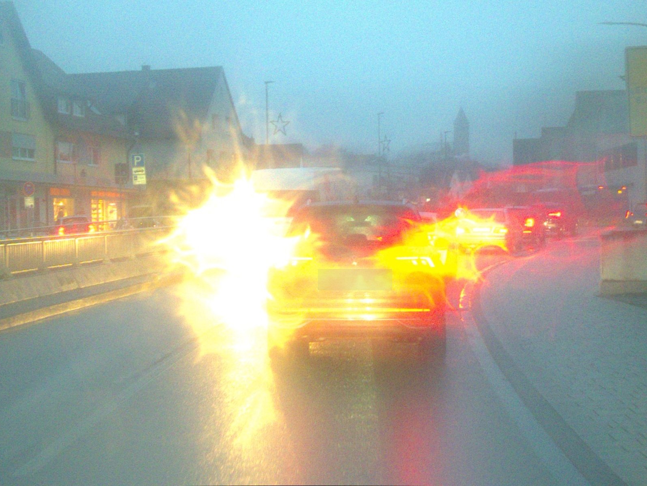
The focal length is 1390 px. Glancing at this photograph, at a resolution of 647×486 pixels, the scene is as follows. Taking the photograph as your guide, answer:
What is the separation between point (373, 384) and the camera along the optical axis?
12.9 m

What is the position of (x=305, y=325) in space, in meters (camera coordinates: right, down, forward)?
(-0.17, 0.78, 13.14)

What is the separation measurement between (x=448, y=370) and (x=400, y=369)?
46cm

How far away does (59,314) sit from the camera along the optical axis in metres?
21.2

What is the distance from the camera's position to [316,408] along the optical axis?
13063 mm

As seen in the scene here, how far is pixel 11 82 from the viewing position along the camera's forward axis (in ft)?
233

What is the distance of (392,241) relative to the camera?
1315cm

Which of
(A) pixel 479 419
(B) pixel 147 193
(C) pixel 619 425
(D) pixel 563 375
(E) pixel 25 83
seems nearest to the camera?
(C) pixel 619 425

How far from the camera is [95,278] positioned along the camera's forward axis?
26.4 metres

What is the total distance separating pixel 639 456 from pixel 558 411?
2230mm

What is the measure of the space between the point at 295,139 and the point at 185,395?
8.99 ft

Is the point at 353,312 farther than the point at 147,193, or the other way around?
the point at 147,193

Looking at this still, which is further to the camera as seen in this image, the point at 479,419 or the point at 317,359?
the point at 317,359

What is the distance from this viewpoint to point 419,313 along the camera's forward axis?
1306 cm

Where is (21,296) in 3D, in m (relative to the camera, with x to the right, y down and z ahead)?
(-4.83, 0.85, 22.06)

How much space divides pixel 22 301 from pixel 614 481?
1569 centimetres

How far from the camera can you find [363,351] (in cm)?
1301

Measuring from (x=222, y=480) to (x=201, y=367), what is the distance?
5.99m

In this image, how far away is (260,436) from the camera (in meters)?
9.70

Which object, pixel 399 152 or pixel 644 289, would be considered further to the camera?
pixel 644 289

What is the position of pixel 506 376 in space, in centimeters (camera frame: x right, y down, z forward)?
(172, 124, 1303)

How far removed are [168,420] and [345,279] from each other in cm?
317

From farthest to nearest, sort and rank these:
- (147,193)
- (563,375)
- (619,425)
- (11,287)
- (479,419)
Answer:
1. (147,193)
2. (11,287)
3. (563,375)
4. (479,419)
5. (619,425)
